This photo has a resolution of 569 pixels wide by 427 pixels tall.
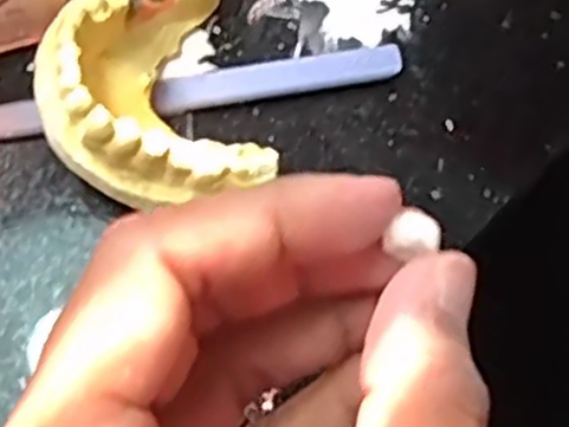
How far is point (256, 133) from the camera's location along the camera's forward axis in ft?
0.774

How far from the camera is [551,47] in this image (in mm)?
250

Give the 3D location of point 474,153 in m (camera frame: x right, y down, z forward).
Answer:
(0.050, -0.015, 0.238)

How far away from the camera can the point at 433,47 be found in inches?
9.70

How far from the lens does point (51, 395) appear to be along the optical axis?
116 mm

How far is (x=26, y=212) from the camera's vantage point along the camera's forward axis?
0.225 m

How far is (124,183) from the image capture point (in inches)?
8.34

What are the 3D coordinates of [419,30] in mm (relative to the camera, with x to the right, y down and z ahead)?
(36, -50, 248)

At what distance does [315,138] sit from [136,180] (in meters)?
0.052

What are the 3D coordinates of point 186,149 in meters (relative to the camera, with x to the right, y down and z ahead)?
(-0.024, -0.015, 0.210)

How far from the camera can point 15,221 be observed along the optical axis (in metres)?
0.224

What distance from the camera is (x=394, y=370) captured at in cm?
13.2

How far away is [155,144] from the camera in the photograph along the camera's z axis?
0.205 meters
